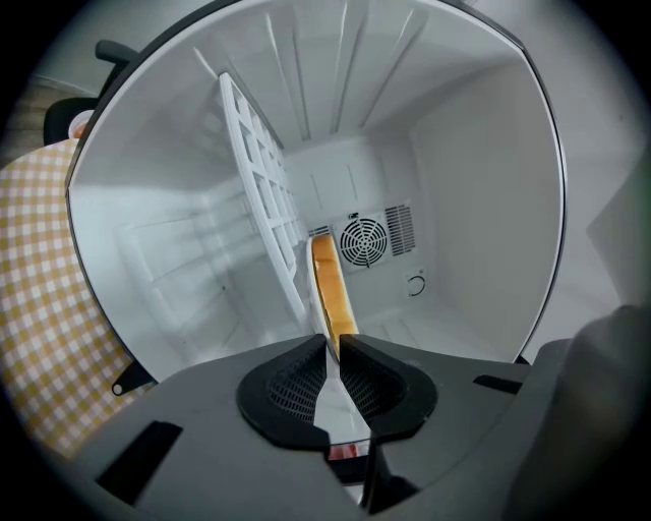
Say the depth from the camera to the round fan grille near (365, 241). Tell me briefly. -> Around 0.247m.
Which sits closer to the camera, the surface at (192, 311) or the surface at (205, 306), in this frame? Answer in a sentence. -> The surface at (192, 311) is closest.
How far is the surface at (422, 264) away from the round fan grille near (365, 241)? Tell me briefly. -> Close to 0.132m.
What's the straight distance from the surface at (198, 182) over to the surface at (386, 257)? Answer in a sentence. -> It's about 0.327m.
